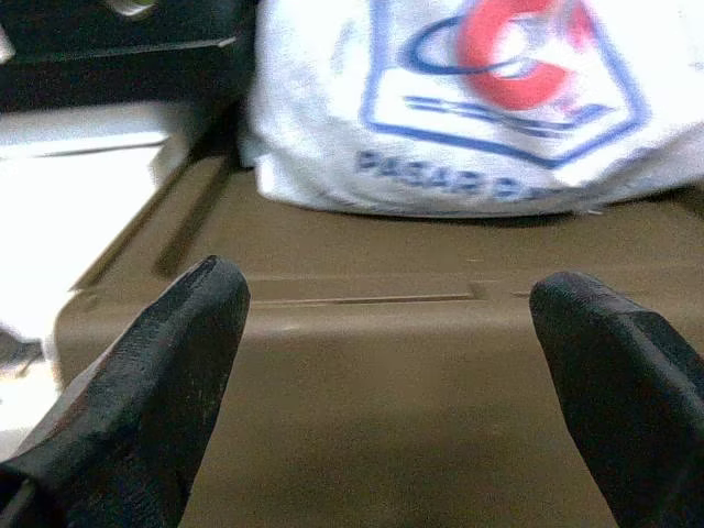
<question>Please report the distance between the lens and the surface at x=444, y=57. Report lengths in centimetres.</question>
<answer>21 cm</answer>
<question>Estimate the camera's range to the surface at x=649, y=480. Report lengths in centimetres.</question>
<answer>7 cm</answer>
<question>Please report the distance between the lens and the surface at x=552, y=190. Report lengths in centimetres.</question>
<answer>22 cm</answer>
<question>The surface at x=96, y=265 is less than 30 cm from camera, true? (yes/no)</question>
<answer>yes</answer>
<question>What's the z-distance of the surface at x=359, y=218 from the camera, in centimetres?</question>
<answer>26 cm</answer>
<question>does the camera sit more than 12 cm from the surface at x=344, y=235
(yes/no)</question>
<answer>yes</answer>
